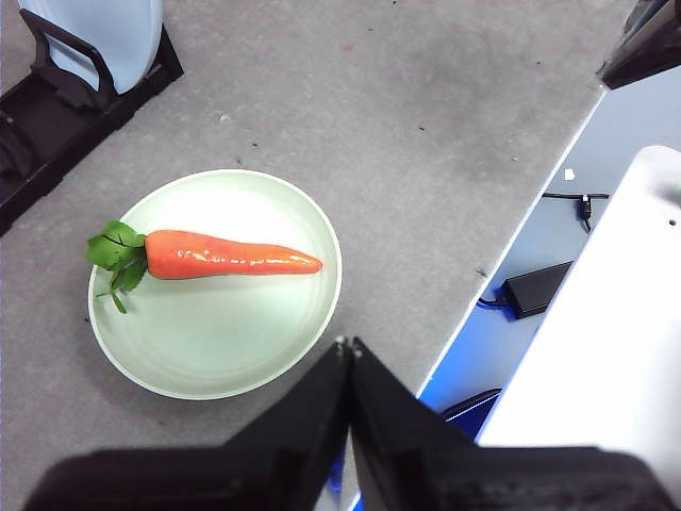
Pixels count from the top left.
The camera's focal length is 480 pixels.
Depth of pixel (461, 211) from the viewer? ~0.433 meters
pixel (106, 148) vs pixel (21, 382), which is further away pixel (106, 148)
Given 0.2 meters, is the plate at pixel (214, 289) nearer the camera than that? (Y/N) N
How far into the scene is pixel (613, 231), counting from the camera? ~0.409 meters
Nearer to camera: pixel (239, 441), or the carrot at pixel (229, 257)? pixel (239, 441)
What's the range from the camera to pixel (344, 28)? ~0.538 meters
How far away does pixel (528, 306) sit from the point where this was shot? ~1.105 meters
